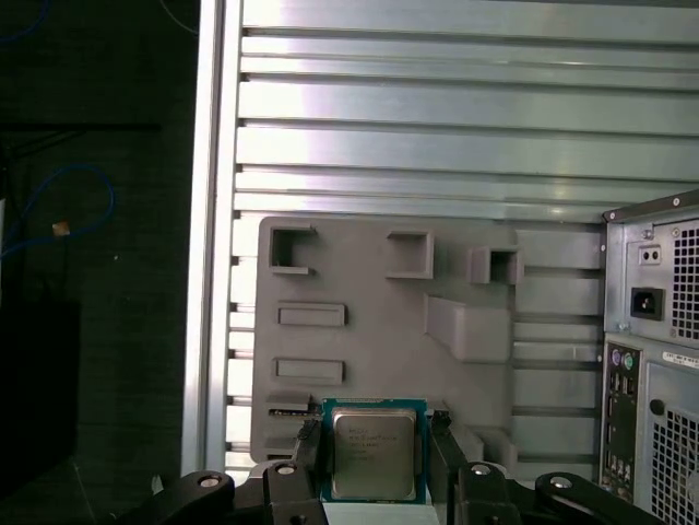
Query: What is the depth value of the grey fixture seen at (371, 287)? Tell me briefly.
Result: Maybe 0.365 m.
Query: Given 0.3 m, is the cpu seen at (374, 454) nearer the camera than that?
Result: yes
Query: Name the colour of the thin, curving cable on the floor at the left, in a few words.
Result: Blue
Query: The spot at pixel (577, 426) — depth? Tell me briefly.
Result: I'd estimate 0.368 m.
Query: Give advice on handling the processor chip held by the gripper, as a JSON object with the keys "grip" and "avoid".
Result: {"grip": "hold it gently by its edges", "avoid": "touching the contacts on its underside or squeezing too hard"}
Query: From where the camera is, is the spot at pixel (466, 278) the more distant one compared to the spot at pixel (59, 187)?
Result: no
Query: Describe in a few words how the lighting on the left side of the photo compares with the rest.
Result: Much darker than the rest
